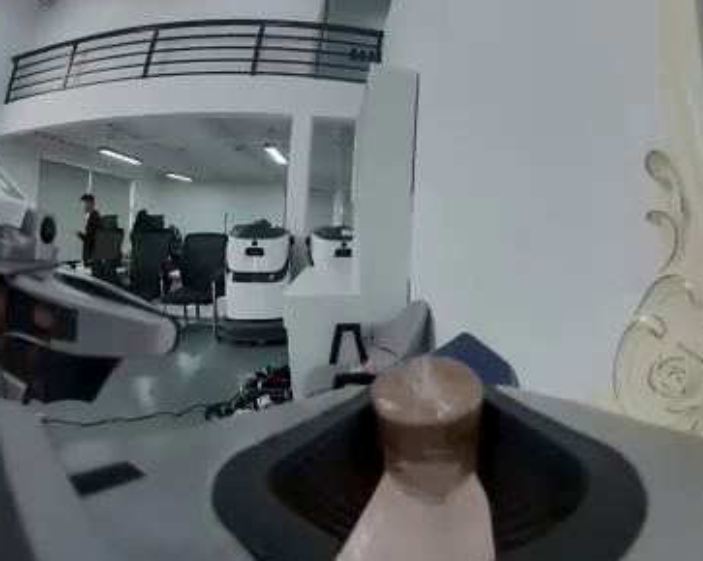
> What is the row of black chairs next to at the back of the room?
The chairs are next to a white and black machine.
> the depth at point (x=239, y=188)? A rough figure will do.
approx. 19 feet
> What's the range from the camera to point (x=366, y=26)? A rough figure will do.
approx. 11 feet
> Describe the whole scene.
This is an indoor room with white walls, a dark shiny floor and a balcony with a black railing above. In the back are dark chairs, white and black machines and a person in dark clothes. Up close, a brown, round-topped object sits in front of a black recess in a grey surface.
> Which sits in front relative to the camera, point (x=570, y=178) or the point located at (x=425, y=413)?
the point located at (x=425, y=413)
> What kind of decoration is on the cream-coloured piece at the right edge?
Carved scrolls and swirls
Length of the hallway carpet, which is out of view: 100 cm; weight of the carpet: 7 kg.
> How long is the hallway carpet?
The hallway carpet is 100 cm long.
